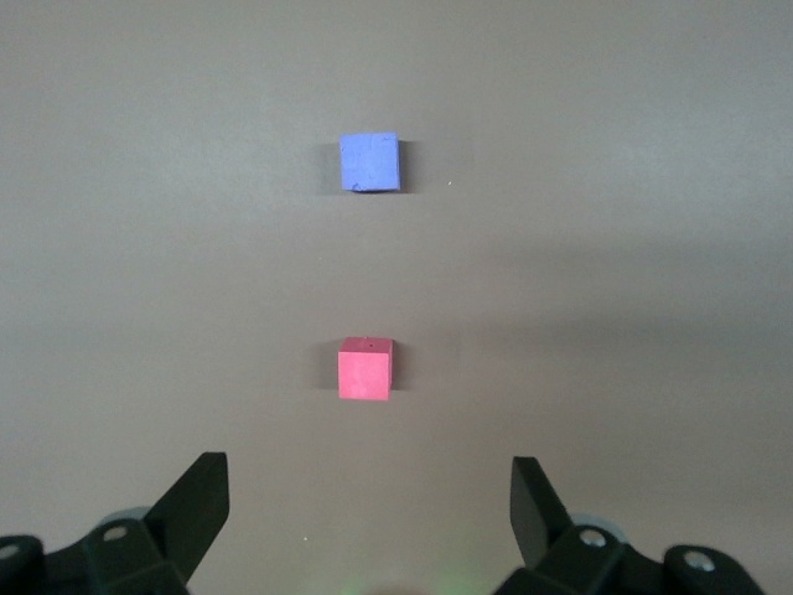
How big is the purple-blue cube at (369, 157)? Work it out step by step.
Real span ≈ 6.1 cm
Endpoints: (368, 133), (371, 191)
Span in pixels = √((371 − 368)² + (191 − 133)²) = 58 px
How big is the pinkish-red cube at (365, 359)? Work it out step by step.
Real span ≈ 7.6 cm
Endpoints: (365, 337), (365, 398)
Span in pixels = 398 − 337 = 61 px
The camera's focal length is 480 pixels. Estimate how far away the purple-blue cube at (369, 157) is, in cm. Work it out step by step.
Depth = focal length × real span / span in pixels = 480 × 6.1 / 58 = 50.5 cm
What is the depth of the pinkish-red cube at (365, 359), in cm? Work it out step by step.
Depth = focal length × real span / span in pixels = 480 × 7.6 / 61 = 59.8 cm
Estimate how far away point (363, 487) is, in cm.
66.5
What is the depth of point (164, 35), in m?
0.555
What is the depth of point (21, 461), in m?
0.680
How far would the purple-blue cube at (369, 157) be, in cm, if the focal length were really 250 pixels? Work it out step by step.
Depth = focal length × real span / span in pixels = 250 × 6.1 / 58 = 26.3 cm
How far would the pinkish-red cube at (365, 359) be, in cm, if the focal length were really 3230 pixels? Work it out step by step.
Depth = focal length × real span / span in pixels = 3230 × 7.6 / 61 = 402.4 cm
